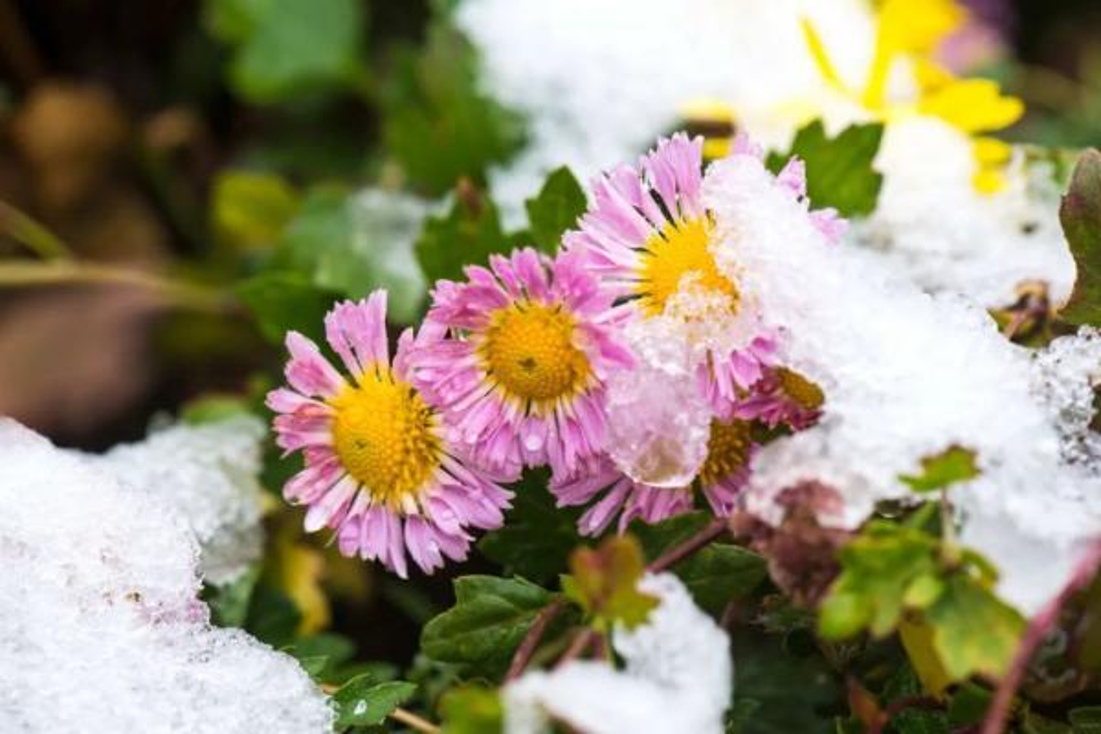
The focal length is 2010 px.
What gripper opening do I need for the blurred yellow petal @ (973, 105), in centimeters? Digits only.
0.9

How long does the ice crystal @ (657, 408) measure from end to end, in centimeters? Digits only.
2.3

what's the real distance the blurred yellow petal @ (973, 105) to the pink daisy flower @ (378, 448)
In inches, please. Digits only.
5.4

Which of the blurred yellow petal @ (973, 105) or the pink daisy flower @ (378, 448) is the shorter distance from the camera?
pink daisy flower

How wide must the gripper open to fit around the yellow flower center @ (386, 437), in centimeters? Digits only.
1.5

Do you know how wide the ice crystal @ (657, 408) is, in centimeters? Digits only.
1.4

